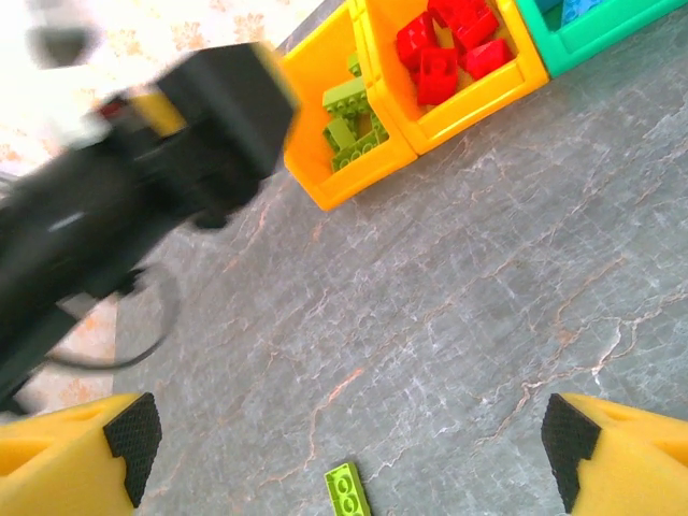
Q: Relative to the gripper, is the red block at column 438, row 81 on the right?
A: Yes.
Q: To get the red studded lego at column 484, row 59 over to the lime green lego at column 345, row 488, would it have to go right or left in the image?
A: Left.
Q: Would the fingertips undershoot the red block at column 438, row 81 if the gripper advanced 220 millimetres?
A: Yes.
